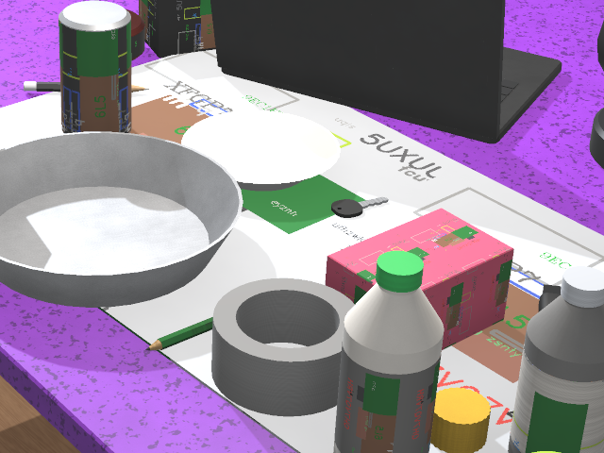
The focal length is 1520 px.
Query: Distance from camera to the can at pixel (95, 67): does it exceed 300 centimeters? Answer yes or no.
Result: no
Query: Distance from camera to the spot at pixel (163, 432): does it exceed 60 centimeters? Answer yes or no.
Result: yes
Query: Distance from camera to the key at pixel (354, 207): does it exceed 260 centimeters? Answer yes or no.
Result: no
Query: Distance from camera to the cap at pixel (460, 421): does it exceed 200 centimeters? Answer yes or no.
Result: no
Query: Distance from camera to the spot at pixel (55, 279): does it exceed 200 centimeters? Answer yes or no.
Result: no
